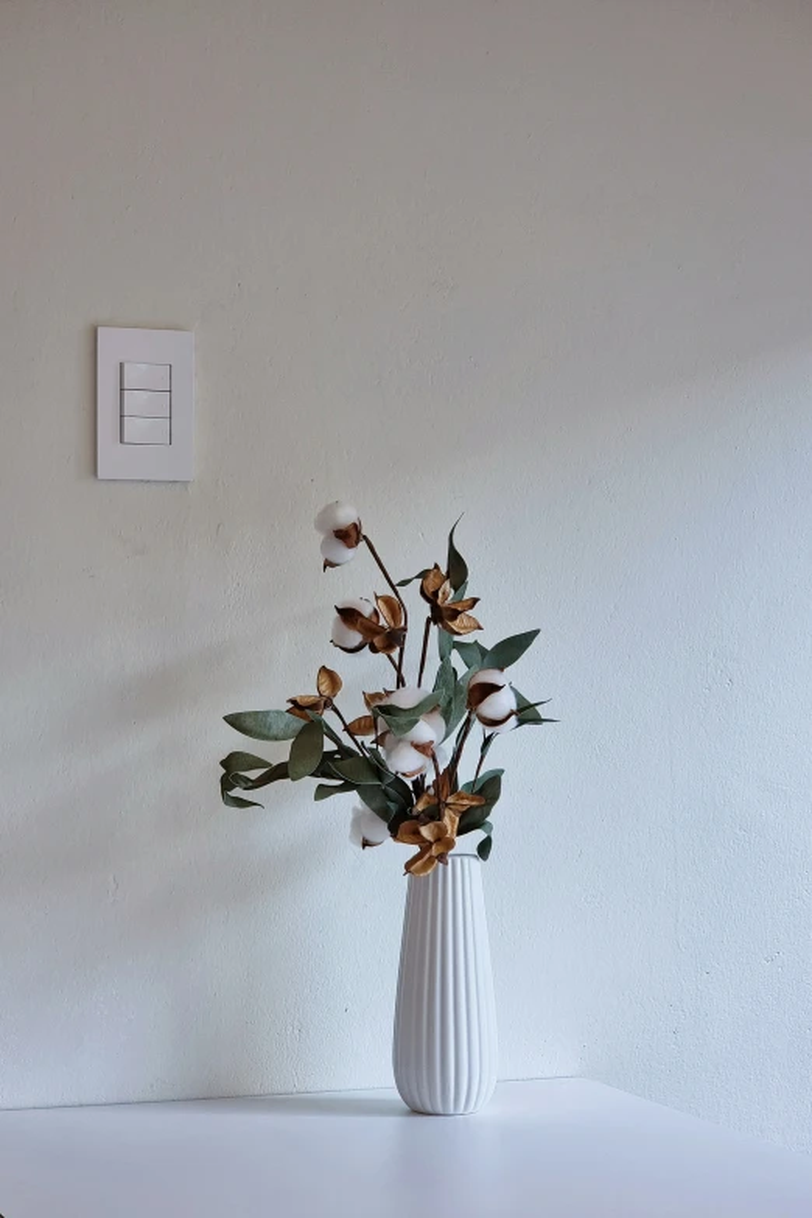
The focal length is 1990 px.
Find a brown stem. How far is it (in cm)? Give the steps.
Pixel: (399, 601)
Edge pixels: (364, 534), (405, 683)
Apparent size = √((405 - 364)² + (683 - 534)²) = 155 px
True size ≈ 12.0 cm
Depth = focal length · true size / apparent size = 1990 · 12.0 / 155 = 154.1 cm
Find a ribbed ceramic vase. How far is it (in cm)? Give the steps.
Pixel: (445, 994)
Edge pixels: (442, 1116), (455, 851)
Apparent size = √((455 - 442)² + (1116 - 851)²) = 265 px
True size ≈ 19.9 cm
Depth = focal length · true size / apparent size = 1990 · 19.9 / 265 = 149.4 cm
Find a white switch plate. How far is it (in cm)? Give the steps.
Pixel: (150, 375)
Edge pixels: (142, 330), (147, 481)
Apparent size = √((147 - 142)² + (481 - 330)²) = 151 px
True size ≈ 12.1 cm
Depth = focal length · true size / apparent size = 1990 · 12.1 / 151 = 159.5 cm
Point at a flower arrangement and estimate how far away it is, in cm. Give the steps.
Pixel: (399, 714)
Edge pixels: (377, 845), (458, 521)
Apparent size = √((458 - 377)² + (845 - 521)²) = 334 px
True size ≈ 25.1 cm
Depth = focal length · true size / apparent size = 1990 · 25.1 / 334 = 149.5 cm
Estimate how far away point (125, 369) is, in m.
1.585
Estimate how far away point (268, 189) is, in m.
1.630
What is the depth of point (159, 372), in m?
1.594
